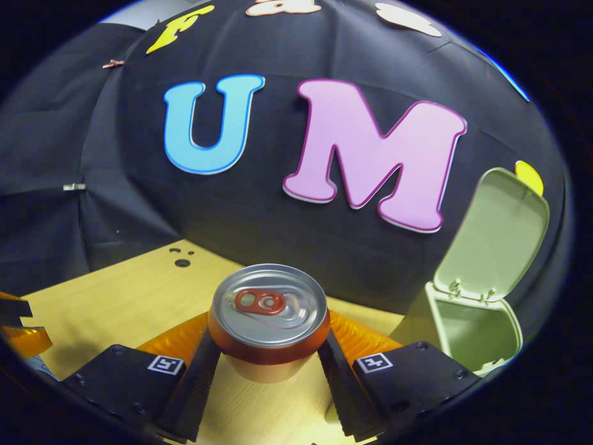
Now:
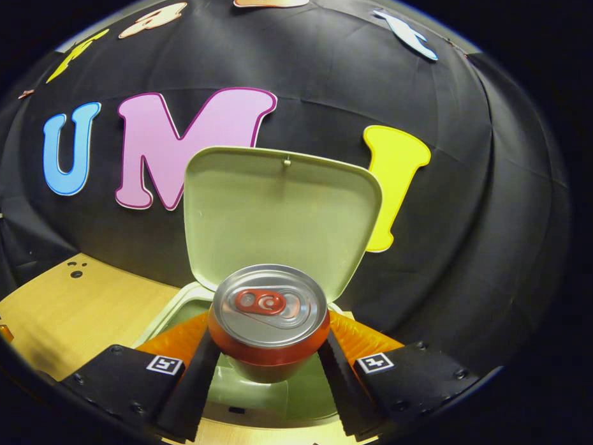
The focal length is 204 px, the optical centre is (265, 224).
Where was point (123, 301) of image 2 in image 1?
hidden
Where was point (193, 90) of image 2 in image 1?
[391, 92]
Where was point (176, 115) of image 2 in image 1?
[375, 112]
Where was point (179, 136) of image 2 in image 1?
[381, 134]
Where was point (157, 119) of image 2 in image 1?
[354, 110]
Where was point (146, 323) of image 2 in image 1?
hidden
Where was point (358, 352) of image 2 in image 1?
on the gripper
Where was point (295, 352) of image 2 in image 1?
on the gripper
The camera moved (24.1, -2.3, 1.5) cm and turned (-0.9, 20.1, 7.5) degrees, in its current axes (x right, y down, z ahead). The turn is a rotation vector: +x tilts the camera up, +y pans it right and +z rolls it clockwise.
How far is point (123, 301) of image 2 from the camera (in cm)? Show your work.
Match in image 1: hidden, so can't triangulate
Estimated depth ≈ 48.4 cm
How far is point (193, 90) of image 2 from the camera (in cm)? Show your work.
Match in image 1: (391, 92)
Lens distortion: too large to triangulate
Estimated depth ≈ 29.0 cm
